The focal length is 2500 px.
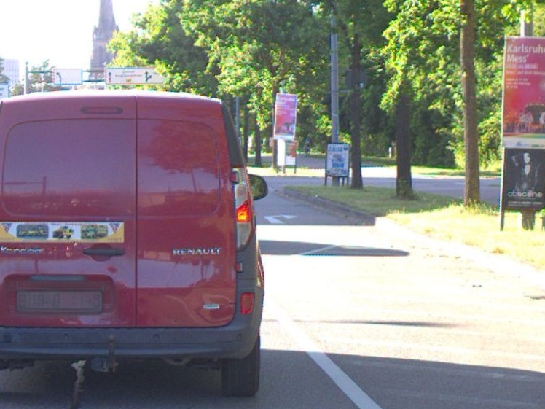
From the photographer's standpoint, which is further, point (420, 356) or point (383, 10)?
point (383, 10)

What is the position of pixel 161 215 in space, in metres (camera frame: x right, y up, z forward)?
(-0.60, -0.06, 13.45)

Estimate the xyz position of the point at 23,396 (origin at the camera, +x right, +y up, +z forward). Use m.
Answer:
(-1.44, -1.11, 14.46)

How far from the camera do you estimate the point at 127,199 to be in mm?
13443

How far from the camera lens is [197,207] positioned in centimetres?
1349

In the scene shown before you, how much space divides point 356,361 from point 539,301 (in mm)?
6378

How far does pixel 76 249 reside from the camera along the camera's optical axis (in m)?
13.5

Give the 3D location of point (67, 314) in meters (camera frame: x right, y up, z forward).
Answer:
(-1.11, -0.59, 13.47)

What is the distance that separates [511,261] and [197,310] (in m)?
16.3

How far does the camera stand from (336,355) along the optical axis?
17.4m

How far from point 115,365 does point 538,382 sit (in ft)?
11.3

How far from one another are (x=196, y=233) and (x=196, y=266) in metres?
0.18

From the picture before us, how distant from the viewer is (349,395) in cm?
1482

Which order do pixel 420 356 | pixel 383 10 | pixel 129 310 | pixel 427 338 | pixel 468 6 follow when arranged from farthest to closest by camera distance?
pixel 383 10 > pixel 468 6 > pixel 427 338 > pixel 420 356 > pixel 129 310

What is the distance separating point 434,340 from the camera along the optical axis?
61.7 feet

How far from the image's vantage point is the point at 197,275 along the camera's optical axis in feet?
44.3

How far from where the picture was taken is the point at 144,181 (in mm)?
13466

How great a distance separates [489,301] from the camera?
75.3ft

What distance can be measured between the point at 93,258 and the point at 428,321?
723cm

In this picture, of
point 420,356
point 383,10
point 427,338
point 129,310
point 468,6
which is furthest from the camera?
point 383,10

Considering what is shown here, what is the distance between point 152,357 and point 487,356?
183 inches
